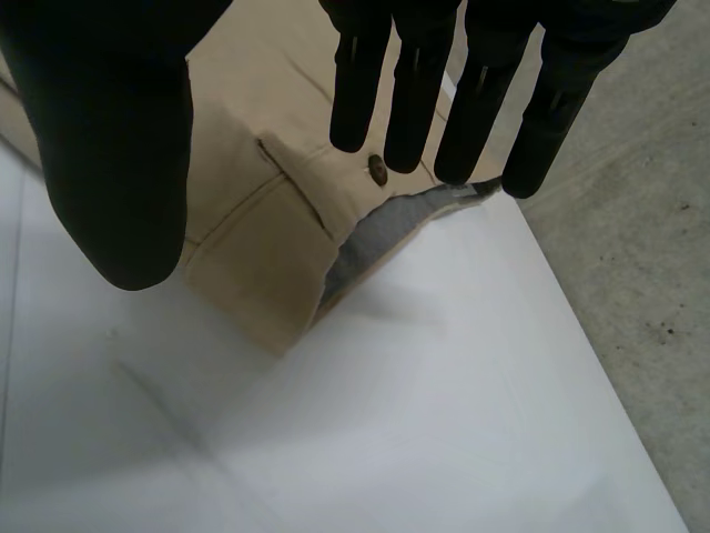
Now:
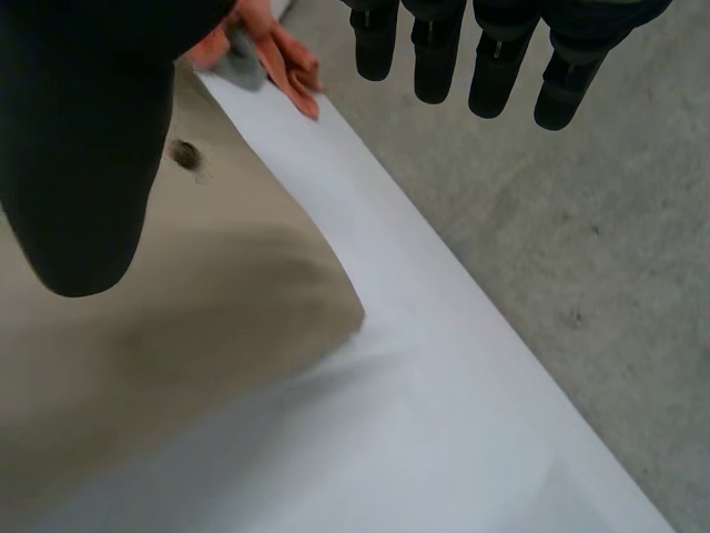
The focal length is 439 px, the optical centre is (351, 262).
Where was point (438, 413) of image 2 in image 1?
[470, 355]
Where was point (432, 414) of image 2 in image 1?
[462, 352]
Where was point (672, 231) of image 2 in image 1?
out of view
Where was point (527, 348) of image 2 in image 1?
[594, 352]
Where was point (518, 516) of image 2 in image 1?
[543, 513]
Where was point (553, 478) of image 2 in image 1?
[597, 492]
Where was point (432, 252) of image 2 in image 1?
[507, 214]
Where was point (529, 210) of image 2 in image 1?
[639, 192]
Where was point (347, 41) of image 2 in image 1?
out of view
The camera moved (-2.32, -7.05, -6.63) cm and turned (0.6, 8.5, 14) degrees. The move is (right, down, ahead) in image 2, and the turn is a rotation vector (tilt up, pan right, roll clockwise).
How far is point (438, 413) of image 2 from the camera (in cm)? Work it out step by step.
In image 1: (470, 355)
Lens distortion: small
Corrected for the turn = (470, 355) rotated by (-0.6, -8.5, -14) degrees = (422, 334)
Disparity in y = 334 - 413 = -79 px
Pixels from centre = 334 - 262 = 72 px
Depth = (focal length * move down - pixels from centre * move ahead) / disparity = (439 * (-7.05) - 72 * (-6.63)) / (-79) = (-3094.95 - (-477.36)) / (-79) = -2617.59 / (-79) = 33.1 cm
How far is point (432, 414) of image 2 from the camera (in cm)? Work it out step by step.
In image 1: (462, 352)
Lens distortion: small
Corrected for the turn = (462, 352) rotated by (-0.6, -8.5, -14) degrees = (414, 333)
Disparity in y = 333 - 414 = -81 px
Pixels from centre = 333 - 262 = 71 px
Depth = (focal length * move down - pixels from centre * move ahead) / disparity = (439 * (-7.05) - 71 * (-6.63)) / (-81) = (-3094.95 - (-470.73)) / (-81) = -2624.22 / (-81) = 32.4 cm
